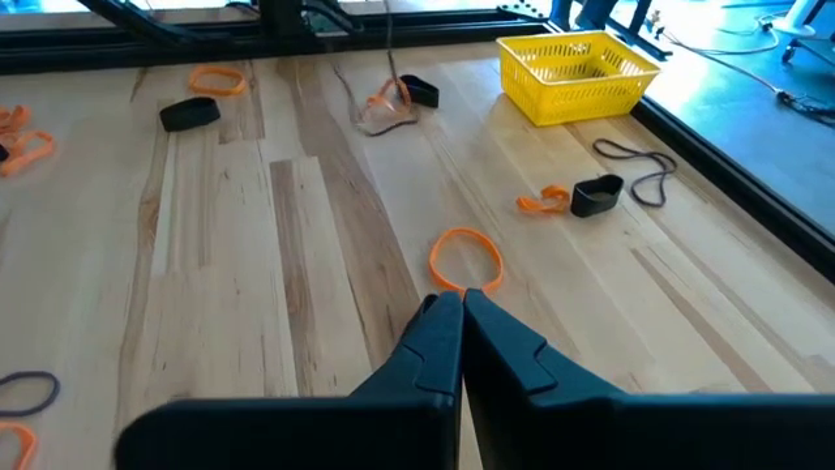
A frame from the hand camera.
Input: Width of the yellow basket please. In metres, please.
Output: About 0.166 m across.
